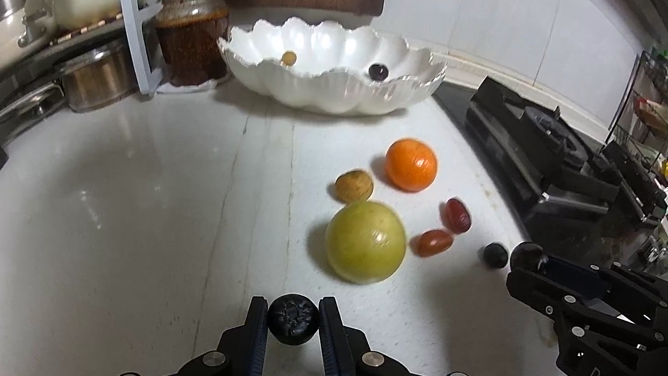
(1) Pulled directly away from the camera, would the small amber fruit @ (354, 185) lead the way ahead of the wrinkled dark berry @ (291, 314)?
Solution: yes
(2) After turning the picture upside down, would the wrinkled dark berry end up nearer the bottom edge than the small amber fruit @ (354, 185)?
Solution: no
